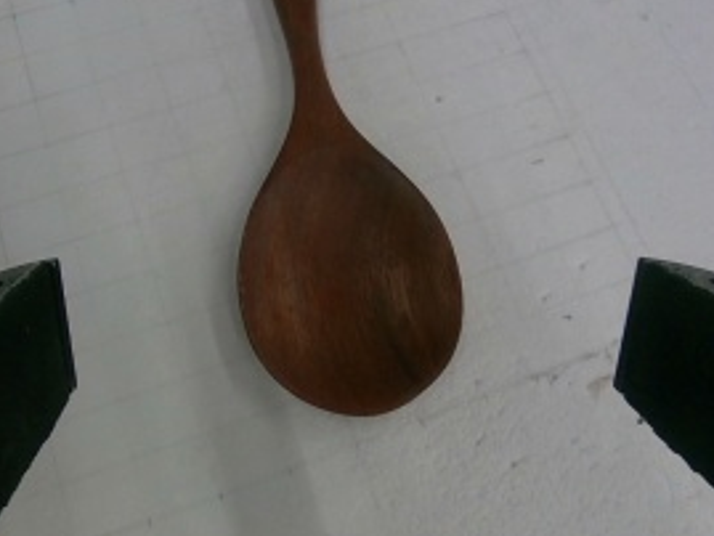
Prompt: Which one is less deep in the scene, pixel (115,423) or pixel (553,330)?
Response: pixel (115,423)

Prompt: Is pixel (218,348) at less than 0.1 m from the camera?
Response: No

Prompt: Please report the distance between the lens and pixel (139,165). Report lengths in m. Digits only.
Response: 0.204

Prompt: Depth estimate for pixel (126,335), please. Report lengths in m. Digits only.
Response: 0.190

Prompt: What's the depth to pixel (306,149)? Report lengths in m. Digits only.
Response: 0.200

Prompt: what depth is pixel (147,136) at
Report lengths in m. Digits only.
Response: 0.207

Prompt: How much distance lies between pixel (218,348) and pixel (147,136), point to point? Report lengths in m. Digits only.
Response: 0.084

